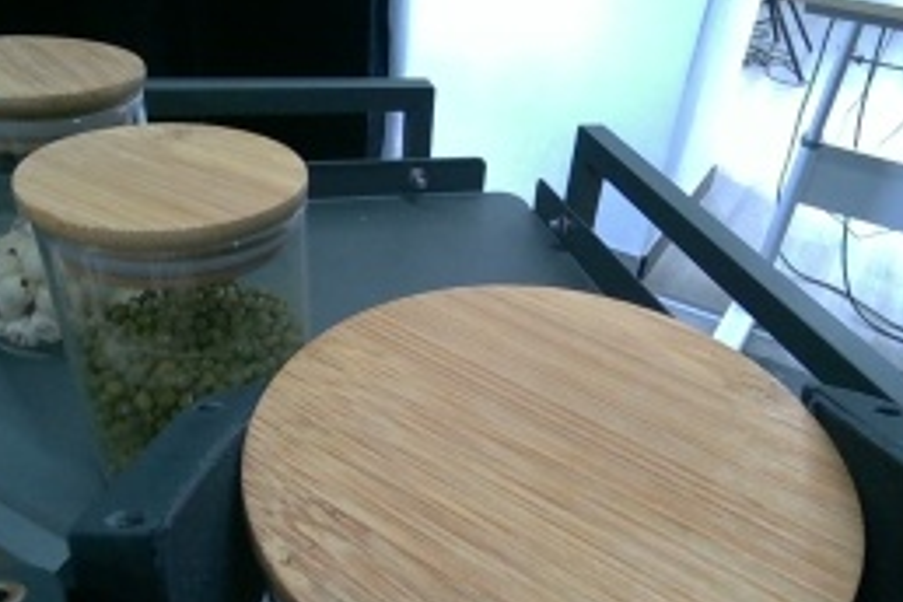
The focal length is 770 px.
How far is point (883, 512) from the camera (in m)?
0.078
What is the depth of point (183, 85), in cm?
32.3
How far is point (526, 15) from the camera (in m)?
1.808
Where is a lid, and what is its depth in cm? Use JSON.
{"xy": [551, 502], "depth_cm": 7.5}
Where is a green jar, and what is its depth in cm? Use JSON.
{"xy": [162, 299], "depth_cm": 16.8}
